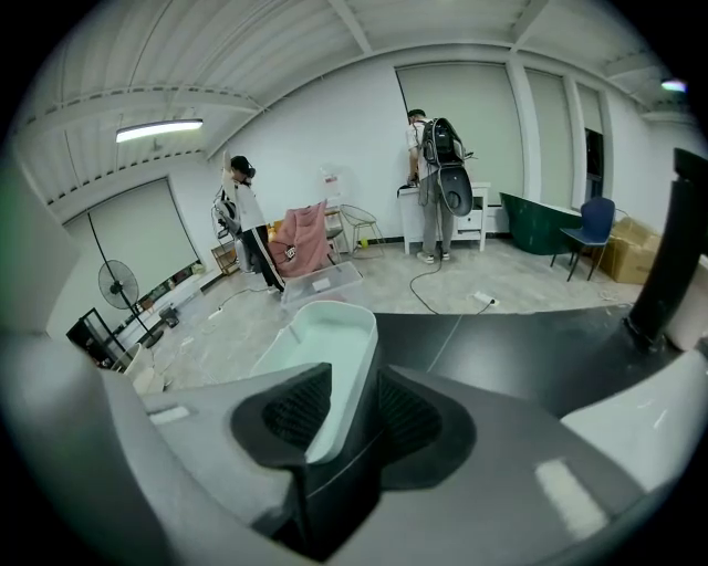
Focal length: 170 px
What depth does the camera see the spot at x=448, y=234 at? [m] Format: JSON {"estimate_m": 1.60}
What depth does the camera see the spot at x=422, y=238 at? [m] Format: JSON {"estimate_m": 1.91}
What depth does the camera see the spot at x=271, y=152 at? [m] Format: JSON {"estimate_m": 2.23}
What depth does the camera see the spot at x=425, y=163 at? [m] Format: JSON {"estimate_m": 1.28}
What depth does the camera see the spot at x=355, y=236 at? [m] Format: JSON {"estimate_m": 2.55}
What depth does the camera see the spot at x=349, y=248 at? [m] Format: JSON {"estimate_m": 2.48}
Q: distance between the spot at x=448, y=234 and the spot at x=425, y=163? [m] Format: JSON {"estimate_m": 0.76}
